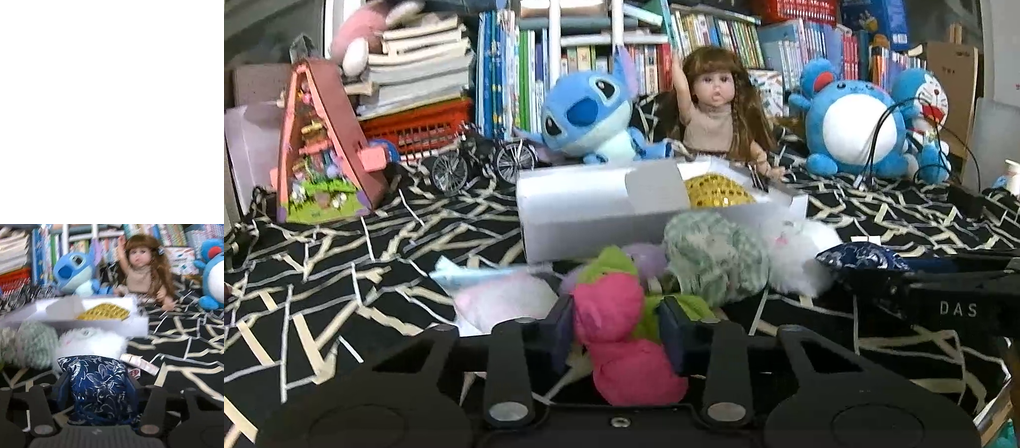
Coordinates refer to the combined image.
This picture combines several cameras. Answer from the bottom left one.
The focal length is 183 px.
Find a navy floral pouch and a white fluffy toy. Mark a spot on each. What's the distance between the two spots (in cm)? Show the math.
Navy floral pouch: at (97, 378), depth ≈ 14.3 cm
White fluffy toy: at (90, 341), depth ≈ 22.4 cm
Difference across the image ≈ 2.8 cm
Depth difference = 22.4 - 14.3 = 8.1 cm
Straight-line distance = √(difference across the image² + depth difference²) = √(2.8² + 8.1²) = 8.6 cm
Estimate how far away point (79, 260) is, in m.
0.524
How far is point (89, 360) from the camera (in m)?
0.155
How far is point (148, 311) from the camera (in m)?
0.464
